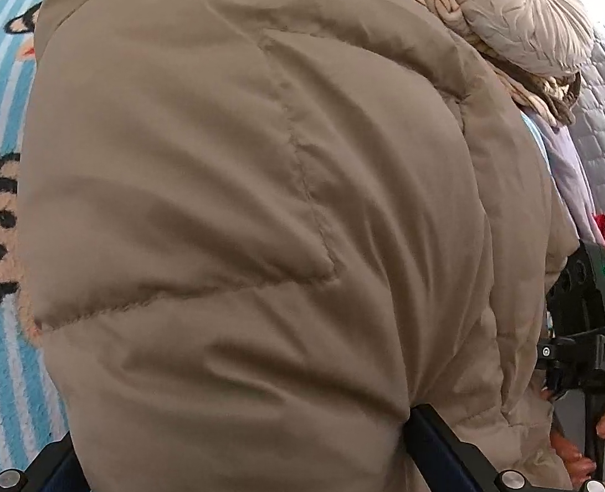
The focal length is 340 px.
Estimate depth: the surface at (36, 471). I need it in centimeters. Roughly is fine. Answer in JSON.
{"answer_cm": 5}
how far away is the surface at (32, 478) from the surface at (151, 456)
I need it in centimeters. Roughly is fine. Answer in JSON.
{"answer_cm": 4}
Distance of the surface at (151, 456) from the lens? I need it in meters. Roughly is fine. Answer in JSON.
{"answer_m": 0.05}
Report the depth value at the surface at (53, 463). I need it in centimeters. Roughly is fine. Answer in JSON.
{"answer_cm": 5}
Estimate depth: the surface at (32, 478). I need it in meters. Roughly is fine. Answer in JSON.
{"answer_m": 0.05}
